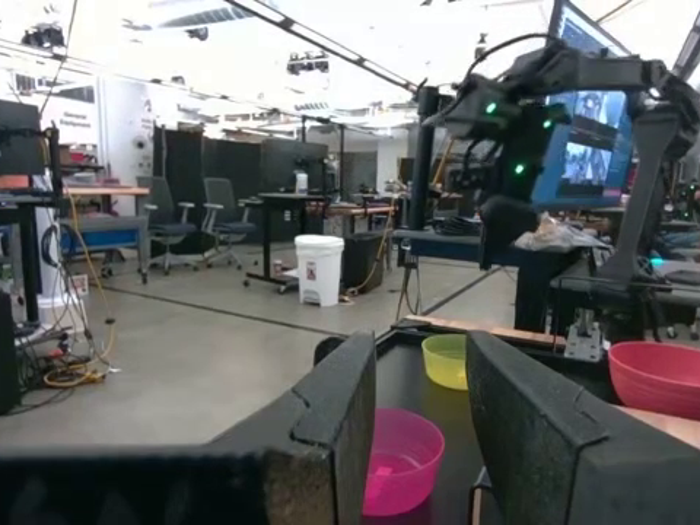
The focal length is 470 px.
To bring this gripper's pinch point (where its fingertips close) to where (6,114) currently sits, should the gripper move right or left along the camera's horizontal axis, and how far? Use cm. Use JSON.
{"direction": "left", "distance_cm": 157.0}

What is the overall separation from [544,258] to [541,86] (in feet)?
2.097

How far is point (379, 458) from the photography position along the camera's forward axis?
1.531 ft

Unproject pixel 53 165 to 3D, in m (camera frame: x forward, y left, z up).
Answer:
(2.437, 1.476, 0.483)

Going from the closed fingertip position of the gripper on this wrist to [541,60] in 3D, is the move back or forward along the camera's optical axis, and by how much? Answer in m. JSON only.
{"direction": "forward", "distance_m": 0.430}

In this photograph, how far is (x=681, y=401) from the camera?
499 millimetres

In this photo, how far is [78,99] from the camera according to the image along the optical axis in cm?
528.6

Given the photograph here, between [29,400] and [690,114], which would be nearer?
[690,114]

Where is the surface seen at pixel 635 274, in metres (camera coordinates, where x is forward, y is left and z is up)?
(0.657, -0.414, -0.018)

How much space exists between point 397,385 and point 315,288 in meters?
3.585

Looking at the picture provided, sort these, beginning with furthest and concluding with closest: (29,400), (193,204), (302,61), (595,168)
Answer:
(302,61) → (193,204) → (29,400) → (595,168)

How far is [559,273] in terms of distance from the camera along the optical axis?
1088 mm

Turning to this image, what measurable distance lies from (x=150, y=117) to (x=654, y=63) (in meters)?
5.866

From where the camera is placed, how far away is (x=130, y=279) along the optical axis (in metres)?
5.013

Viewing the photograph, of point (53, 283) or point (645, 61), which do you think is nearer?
point (645, 61)

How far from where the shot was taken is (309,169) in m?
4.808

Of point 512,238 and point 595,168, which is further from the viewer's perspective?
point 595,168

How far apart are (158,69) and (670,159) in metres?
6.035

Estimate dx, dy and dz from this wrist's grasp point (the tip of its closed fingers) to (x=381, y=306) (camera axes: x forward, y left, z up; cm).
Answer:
(404.1, -26.4, -37.1)

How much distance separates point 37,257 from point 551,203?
2.695m

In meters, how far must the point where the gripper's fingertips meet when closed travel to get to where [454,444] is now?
0.433

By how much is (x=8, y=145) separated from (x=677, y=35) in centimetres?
497.5

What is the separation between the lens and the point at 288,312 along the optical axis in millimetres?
4005

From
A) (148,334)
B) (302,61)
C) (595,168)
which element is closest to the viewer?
(595,168)

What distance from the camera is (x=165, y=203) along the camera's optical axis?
4741mm

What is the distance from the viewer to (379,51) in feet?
17.662

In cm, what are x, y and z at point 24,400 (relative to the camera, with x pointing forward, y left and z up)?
(243.8, 162.7, -69.1)
